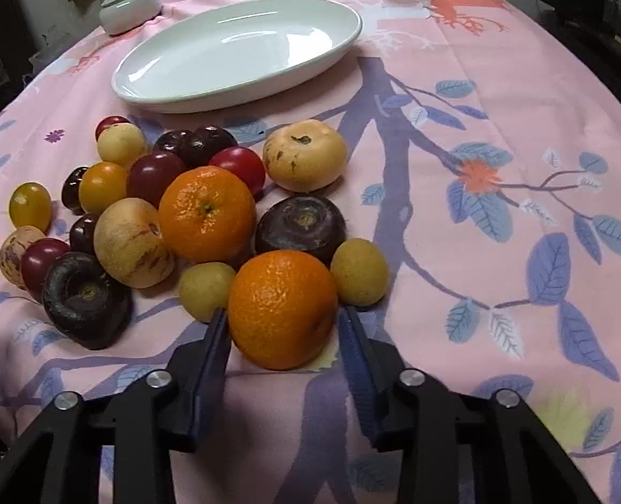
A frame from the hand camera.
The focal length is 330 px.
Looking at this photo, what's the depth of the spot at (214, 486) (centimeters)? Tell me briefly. I'd say 9.0 centimetres.
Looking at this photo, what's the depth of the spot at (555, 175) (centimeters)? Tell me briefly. I'd say 16.5 centimetres.
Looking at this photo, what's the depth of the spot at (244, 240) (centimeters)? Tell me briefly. I'd say 14.5 centimetres.
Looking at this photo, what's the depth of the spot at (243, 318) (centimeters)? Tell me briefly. I'd say 10.8 centimetres.
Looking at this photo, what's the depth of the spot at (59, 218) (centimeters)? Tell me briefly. I'd say 19.4 centimetres.
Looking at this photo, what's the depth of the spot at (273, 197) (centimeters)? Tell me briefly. I'd say 18.4 centimetres.
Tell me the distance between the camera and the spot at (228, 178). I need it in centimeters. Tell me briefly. That's 14.1 centimetres.
